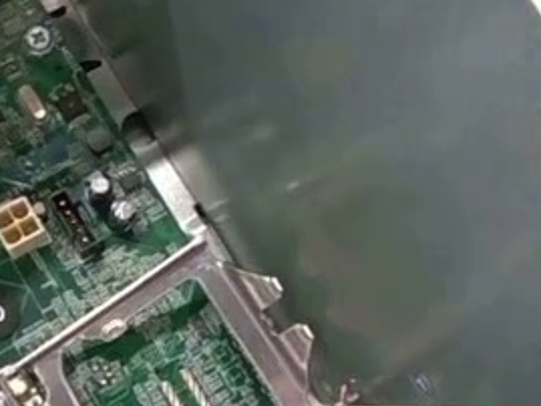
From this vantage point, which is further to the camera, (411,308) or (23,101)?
(23,101)

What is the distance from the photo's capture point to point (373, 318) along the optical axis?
0.140 m

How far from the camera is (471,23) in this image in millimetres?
75

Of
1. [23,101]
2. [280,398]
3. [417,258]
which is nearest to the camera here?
[417,258]

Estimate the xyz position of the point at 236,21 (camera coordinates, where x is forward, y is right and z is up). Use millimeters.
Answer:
(125, -5, 28)

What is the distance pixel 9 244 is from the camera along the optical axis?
18.0 centimetres

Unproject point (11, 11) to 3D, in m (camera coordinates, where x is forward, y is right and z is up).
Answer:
(0.206, -0.067, 0.050)

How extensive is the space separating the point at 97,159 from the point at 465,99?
0.135 m

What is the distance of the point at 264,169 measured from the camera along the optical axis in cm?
15.0

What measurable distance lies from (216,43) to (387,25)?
5.5 centimetres

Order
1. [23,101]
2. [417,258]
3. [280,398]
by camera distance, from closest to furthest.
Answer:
1. [417,258]
2. [280,398]
3. [23,101]

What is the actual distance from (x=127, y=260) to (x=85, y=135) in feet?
0.110

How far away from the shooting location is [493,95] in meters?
0.078

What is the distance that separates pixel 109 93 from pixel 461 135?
5.71 inches

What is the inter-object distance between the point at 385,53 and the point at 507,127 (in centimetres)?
1.9

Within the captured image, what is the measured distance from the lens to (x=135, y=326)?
0.193 metres

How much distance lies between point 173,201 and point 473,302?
0.119m

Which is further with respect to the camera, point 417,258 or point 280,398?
point 280,398

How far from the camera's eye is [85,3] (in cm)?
20.4

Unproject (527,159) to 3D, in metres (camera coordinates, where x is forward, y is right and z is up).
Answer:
(0.078, 0.025, 0.004)

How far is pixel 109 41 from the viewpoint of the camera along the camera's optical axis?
0.203 meters

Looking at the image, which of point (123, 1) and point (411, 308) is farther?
point (123, 1)

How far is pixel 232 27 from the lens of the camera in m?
0.127
